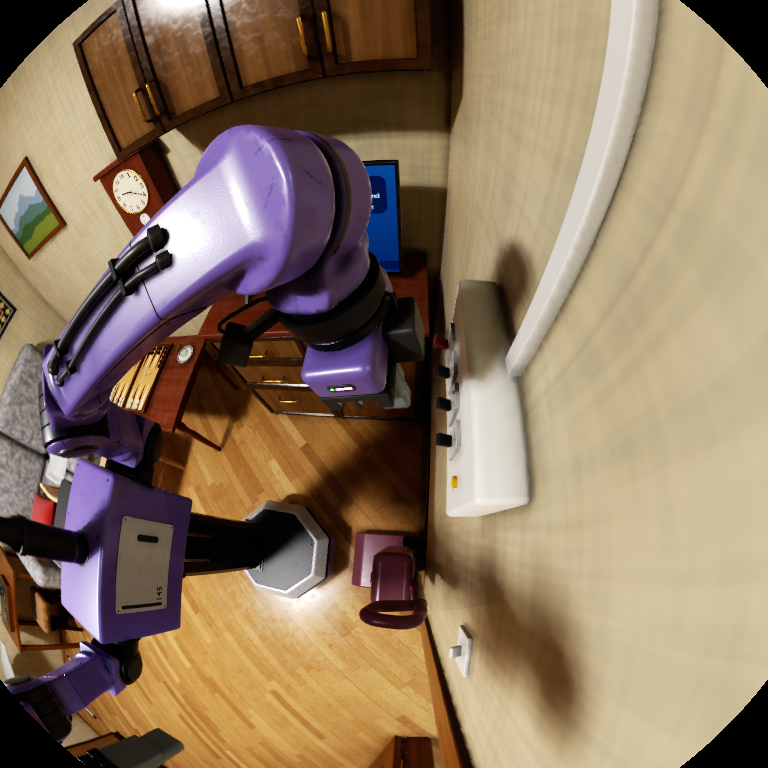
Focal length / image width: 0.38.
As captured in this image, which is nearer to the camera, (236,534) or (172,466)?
(236,534)

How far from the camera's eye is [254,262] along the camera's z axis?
4.04 inches

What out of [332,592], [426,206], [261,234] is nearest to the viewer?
[261,234]

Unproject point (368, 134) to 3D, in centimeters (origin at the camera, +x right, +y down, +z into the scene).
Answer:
(-5.1, -81.4, 70.8)

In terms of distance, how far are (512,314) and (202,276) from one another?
32.8cm

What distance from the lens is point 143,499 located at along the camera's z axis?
38.4cm

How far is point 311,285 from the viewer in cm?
13.6

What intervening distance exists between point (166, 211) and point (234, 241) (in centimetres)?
4.4

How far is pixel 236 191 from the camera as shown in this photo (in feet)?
0.28

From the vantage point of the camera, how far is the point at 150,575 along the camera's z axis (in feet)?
1.15

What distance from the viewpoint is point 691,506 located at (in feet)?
0.21

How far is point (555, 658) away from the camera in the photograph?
4.77 inches

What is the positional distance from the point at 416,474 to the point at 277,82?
172.0 centimetres

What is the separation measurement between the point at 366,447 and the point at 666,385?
1.63 metres

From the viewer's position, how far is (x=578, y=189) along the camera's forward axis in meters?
0.13

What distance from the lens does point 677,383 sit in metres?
0.08

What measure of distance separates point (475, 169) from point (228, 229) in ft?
1.83

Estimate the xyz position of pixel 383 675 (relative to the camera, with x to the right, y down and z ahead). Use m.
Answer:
(-0.003, 1.553, 1.002)

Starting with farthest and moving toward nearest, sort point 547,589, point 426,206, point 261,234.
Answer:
point 426,206 → point 547,589 → point 261,234

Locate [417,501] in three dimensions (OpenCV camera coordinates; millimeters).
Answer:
(182, 637, 1489)

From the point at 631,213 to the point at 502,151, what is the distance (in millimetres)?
290

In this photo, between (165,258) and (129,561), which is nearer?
(165,258)
